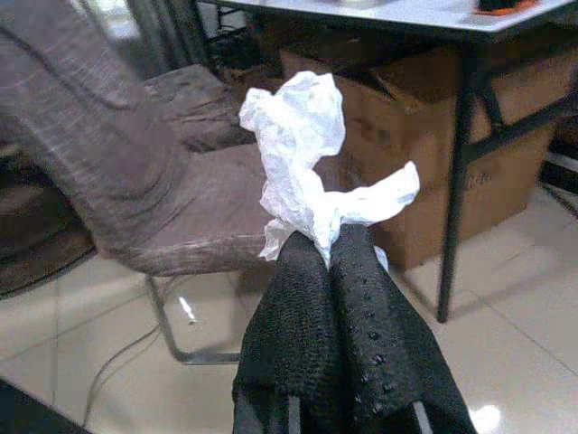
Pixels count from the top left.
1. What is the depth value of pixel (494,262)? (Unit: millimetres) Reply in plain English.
About 996 mm.
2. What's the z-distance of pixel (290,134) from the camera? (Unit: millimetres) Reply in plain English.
Somewhere near 105 mm.
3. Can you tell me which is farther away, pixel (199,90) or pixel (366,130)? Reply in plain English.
Pixel (199,90) is farther.
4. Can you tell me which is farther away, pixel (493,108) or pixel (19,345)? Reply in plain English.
Pixel (19,345), it's more distant.
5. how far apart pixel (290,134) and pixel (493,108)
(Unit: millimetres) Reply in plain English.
It's about 670 mm.
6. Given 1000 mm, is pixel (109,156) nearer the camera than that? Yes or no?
Yes.
